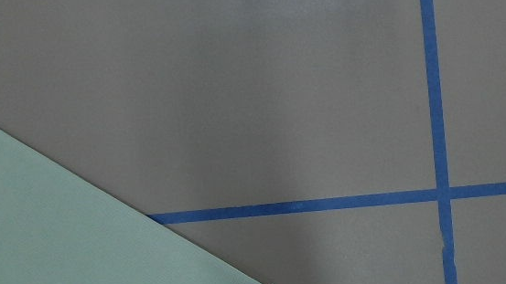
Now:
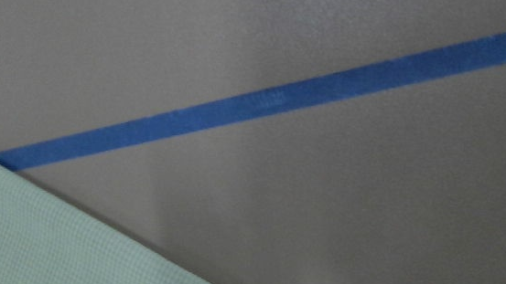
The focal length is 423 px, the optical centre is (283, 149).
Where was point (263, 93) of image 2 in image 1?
[292, 203]
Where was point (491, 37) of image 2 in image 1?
[388, 193]
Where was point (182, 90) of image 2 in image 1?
[254, 196]
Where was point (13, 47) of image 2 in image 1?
[165, 162]
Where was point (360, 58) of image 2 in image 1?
[335, 194]
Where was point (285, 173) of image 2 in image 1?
[298, 238]
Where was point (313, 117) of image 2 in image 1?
[313, 216]
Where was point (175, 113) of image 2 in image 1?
[249, 206]
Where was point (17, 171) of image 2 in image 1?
[162, 224]
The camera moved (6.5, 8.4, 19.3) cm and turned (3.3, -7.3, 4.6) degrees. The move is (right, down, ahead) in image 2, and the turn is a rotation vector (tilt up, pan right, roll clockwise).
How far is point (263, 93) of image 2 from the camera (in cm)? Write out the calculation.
Match in image 1: (292, 203)
Lens distortion: small
Without the rotation = (292, 203) rotated by (-3.3, 7.3, -4.6) degrees = (352, 226)
Parallax in y = 226 - 93 = 133 px
Pixels from centre = 226 - 149 = 77 px
Depth = (focal length · move down - pixels from centre · move ahead) / parallax = (423 · 8.4 - 77 · 19.3) / 133 = (3553.2 - 1486.1) / 133 = 2067.1 / 133 = 15.5 cm
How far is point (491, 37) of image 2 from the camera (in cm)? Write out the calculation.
Match in image 1: (388, 193)
Lens distortion: small
Without the rotation = (388, 193) rotated by (-3.3, 7.3, -4.6) degrees = (453, 209)
Parallax in y = 209 - 37 = 172 px
Pixels from centre = 209 - 149 = 60 px
Depth = (focal length · move down - pixels from centre · move ahead) / parallax = (423 · 8.4 - 60 · 19.3) / 172 = (3553.2 - 1158) / 172 = 2395.2 / 172 = 13.9 cm
